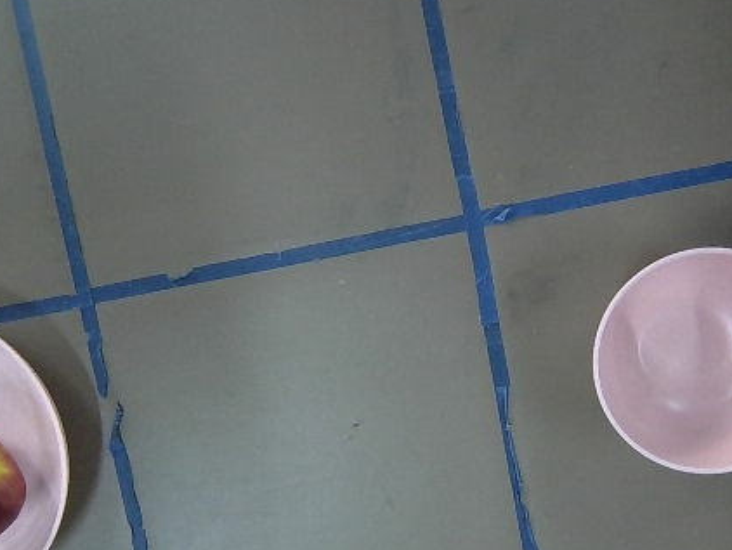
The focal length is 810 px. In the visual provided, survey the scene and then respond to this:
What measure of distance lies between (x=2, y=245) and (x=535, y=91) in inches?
12.98

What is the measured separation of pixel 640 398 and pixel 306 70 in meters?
0.269

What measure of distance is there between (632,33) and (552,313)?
6.38 inches

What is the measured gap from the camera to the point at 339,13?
1.529 feet

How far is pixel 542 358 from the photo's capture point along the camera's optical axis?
18.25 inches

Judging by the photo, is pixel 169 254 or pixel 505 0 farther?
pixel 169 254

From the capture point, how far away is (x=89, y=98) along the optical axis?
19.30 inches

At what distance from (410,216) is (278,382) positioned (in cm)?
12.7

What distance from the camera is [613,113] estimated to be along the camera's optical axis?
0.449 meters

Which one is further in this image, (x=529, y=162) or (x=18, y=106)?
(x=18, y=106)

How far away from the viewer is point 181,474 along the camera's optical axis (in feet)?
1.633

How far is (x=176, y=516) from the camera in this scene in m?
0.500

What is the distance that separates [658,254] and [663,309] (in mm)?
32

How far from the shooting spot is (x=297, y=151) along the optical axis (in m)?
0.475

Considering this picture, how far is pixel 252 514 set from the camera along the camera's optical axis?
0.493 metres

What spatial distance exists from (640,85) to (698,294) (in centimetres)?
12.1

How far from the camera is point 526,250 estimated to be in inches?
18.12

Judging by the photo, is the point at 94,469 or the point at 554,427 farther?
the point at 94,469

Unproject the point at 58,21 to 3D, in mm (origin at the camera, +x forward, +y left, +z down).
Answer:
(490, 179, -148)

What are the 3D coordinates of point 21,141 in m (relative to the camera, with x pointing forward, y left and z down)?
(0.498, 0.204, -0.079)

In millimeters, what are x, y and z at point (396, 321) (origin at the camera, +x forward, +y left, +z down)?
(473, -18, 28)
